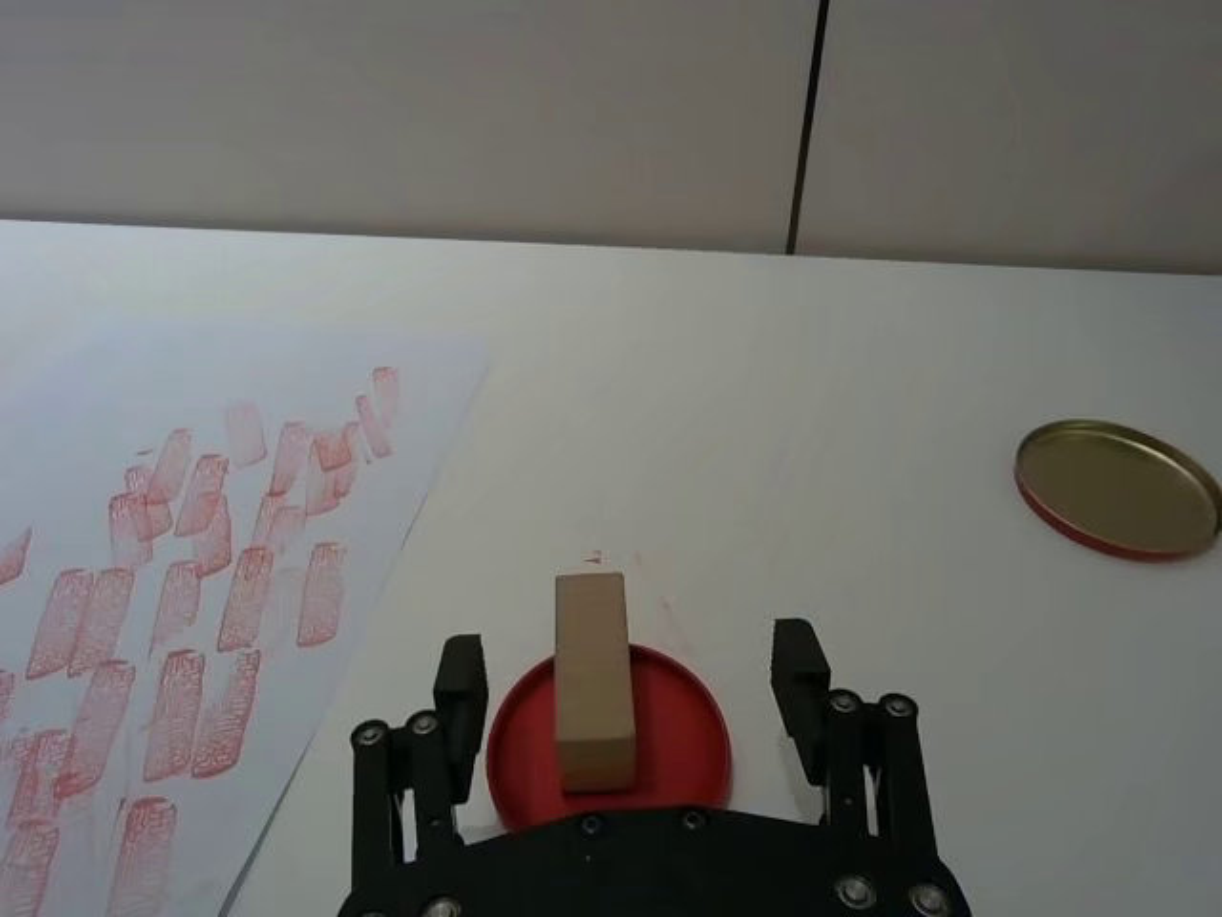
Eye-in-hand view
- How wide must the gripper open to fit around the stamp at (594, 681)?
- Around 17 mm
- Could you tell me how long the stamp at (594, 681) is in the real world?
- Around 54 mm
